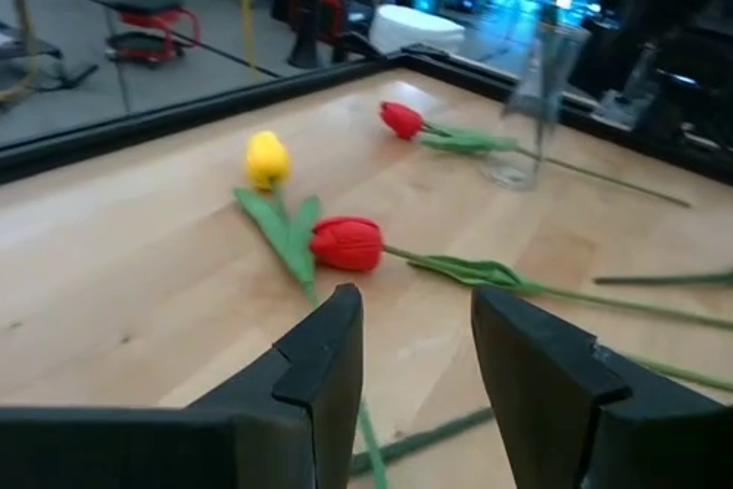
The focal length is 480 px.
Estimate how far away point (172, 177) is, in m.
0.364
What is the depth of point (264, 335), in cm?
25.4
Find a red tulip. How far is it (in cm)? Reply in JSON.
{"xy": [346, 242], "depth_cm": 29.5}
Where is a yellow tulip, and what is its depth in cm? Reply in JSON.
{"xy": [265, 158], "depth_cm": 35.9}
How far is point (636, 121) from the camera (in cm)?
61.4
